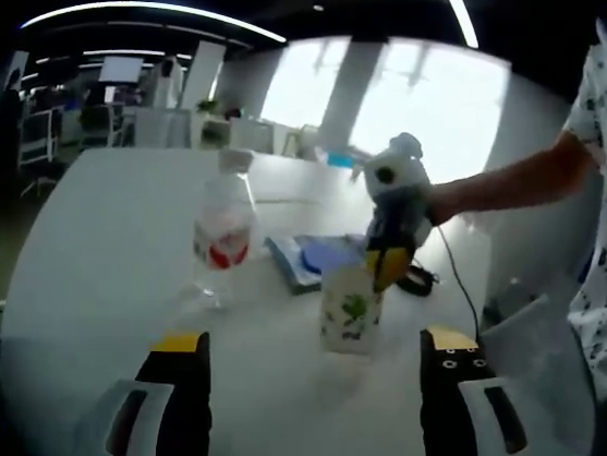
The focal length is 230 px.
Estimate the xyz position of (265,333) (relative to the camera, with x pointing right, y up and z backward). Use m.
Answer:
(-0.044, -0.118, -0.240)

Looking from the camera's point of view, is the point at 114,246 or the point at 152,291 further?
the point at 114,246

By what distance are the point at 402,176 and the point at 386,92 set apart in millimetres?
2943

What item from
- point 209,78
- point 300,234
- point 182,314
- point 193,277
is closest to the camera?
point 182,314

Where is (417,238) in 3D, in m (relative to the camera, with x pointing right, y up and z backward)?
(0.128, -0.011, -0.236)

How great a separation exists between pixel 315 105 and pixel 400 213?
354.7 centimetres

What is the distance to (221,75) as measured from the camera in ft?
16.766

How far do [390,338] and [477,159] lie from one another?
2.461 meters

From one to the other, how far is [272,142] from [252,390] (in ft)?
6.234

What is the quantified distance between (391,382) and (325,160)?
6.317ft

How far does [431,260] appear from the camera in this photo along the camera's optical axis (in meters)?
0.584

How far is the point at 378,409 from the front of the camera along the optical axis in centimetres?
17.7

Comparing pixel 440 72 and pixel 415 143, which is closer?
pixel 415 143

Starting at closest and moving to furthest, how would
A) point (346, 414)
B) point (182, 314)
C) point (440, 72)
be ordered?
point (346, 414), point (182, 314), point (440, 72)

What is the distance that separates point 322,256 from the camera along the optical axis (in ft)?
1.326

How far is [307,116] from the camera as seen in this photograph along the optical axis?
3.374 m

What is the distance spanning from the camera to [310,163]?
1358 mm

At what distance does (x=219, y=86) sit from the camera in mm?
5166

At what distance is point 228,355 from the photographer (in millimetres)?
199

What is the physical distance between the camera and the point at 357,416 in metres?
0.168

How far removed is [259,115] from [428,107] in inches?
123.31

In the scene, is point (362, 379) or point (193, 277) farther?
point (193, 277)

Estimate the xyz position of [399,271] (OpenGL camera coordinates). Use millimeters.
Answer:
(96, -42, -214)
